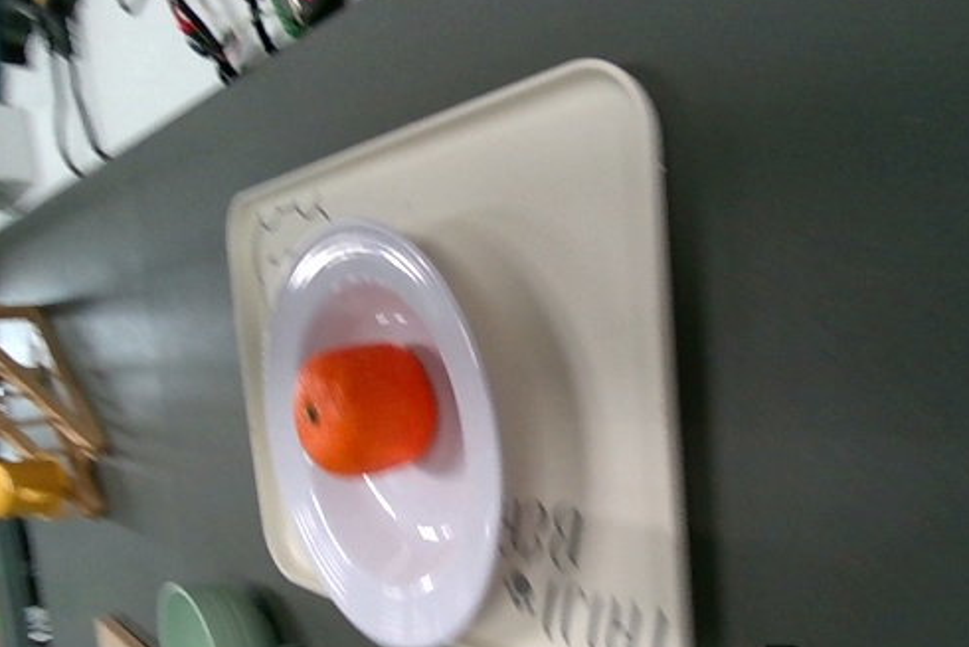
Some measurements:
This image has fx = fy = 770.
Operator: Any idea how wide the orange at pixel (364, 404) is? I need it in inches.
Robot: Roughly 2.7 in.
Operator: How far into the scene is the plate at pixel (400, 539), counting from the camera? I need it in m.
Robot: Roughly 0.437 m.
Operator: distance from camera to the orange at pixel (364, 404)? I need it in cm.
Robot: Roughly 36.0 cm.
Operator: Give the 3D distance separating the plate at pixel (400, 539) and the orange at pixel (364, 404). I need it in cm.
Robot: Roughly 10.9 cm.
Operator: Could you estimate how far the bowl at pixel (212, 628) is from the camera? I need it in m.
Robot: Roughly 0.560 m.
